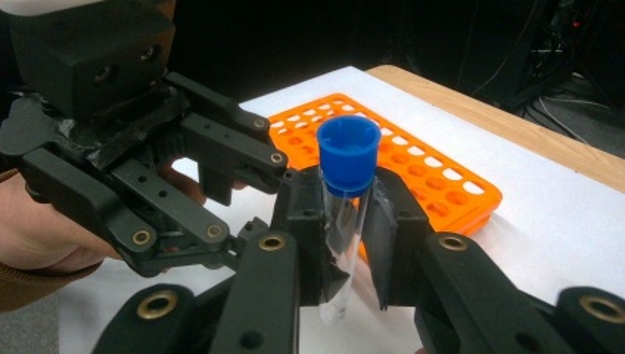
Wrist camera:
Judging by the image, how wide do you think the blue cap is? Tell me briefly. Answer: The true width of the blue cap is 0.5 in.
